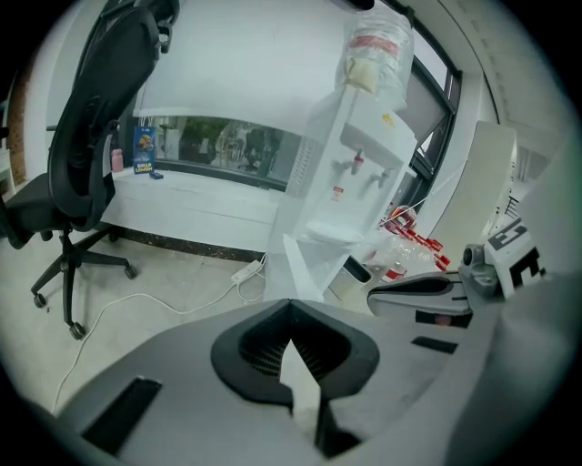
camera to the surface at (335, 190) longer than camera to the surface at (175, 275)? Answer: No.
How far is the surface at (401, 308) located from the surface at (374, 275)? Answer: 114 cm.
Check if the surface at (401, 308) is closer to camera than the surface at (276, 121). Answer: Yes.
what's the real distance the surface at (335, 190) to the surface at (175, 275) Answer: 80 cm.
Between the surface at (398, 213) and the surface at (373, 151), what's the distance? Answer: 99 cm.
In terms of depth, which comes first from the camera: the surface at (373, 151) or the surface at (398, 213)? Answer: The surface at (373, 151).
